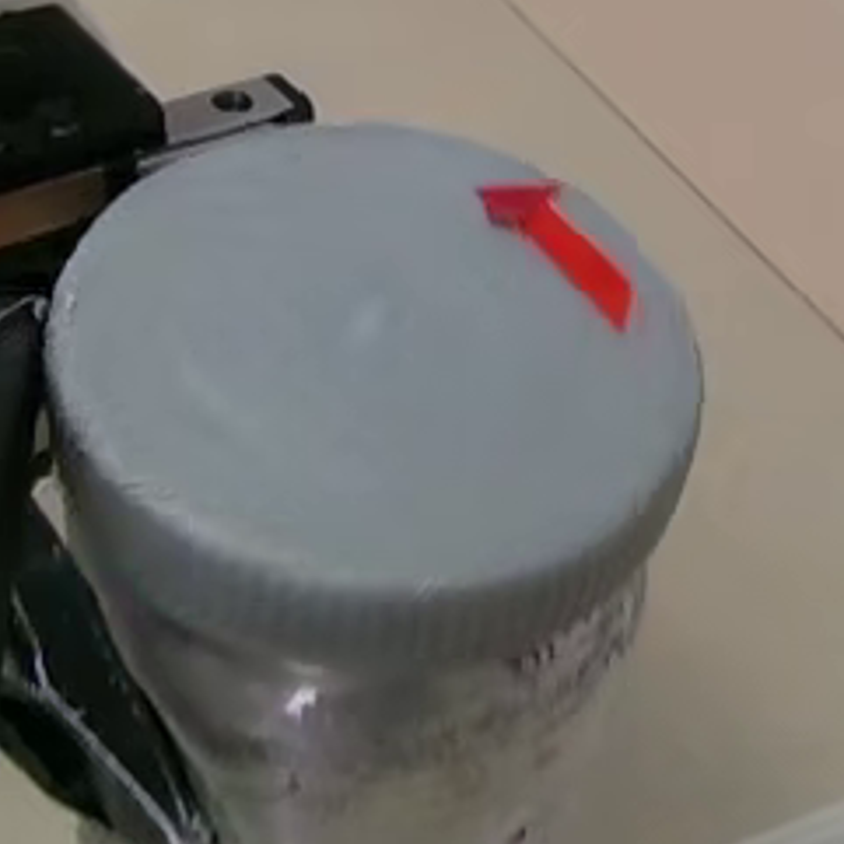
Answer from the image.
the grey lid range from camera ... 94 millimetres
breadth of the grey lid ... 45 millimetres
